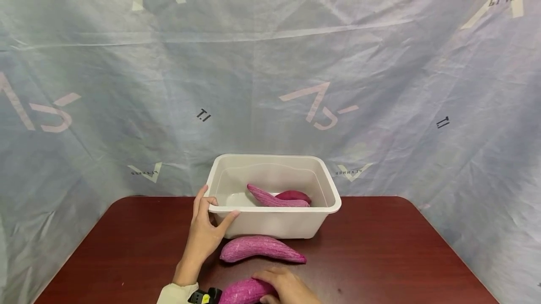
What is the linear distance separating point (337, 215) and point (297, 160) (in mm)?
246

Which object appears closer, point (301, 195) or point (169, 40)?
point (169, 40)

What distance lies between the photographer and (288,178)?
66.0cm

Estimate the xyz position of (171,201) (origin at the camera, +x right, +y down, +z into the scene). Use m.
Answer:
(-0.324, 0.181, 0.660)

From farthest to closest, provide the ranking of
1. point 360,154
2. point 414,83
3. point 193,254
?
point 360,154, point 414,83, point 193,254

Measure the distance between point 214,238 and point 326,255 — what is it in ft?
1.020

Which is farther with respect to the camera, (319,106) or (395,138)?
(395,138)

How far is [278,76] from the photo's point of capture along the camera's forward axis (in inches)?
16.60

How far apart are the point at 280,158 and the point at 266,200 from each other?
0.148 meters

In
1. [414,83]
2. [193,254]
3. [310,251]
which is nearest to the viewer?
[193,254]

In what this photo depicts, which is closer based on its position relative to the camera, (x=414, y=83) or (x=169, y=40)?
(x=169, y=40)

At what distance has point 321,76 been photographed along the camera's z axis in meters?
0.427

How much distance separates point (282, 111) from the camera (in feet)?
1.610

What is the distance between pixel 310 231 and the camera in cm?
53.8

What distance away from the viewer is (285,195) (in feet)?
2.083

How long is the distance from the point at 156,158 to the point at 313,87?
46.3cm

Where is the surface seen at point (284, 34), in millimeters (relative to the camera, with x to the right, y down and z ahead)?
(26, -237, 363)

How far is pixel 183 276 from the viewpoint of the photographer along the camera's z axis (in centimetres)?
35.1

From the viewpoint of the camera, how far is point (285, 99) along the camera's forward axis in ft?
1.516

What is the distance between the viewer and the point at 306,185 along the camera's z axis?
67.3 centimetres

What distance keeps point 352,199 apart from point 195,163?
21.87 inches

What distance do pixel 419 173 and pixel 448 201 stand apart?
11.8cm

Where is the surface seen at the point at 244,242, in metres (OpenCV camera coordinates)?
(-0.061, 0.247, 0.490)
